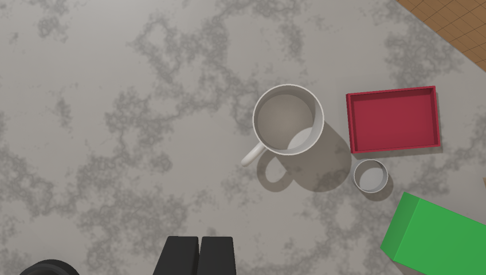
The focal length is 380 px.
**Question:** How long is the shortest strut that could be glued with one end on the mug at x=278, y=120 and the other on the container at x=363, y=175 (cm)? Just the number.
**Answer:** 6.4

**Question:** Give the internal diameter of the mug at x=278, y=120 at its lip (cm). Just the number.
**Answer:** 7.4

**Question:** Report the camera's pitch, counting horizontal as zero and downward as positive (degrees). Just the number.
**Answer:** 86

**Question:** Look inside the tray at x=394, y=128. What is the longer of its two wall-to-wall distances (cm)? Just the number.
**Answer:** 9.9

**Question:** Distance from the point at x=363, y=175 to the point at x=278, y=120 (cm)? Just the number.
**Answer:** 12.6

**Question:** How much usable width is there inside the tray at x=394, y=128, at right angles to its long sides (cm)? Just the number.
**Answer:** 6.9

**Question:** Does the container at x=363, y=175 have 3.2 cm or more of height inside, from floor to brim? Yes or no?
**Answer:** no

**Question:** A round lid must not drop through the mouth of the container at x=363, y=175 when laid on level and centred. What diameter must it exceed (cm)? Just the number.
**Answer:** 3.9

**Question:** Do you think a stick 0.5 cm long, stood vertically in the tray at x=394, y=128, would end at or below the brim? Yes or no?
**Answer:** yes

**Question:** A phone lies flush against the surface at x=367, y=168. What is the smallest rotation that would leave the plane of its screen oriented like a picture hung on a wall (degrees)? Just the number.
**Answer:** 90

